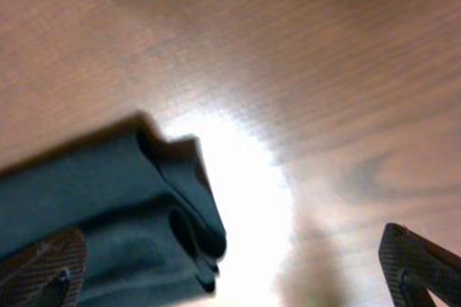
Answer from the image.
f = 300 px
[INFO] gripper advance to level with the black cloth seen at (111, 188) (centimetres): 10.4
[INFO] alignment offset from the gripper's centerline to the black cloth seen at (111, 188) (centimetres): 8.5 to the left, 4.7 down
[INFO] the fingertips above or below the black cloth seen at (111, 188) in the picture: below
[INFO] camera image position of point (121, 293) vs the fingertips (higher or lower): lower
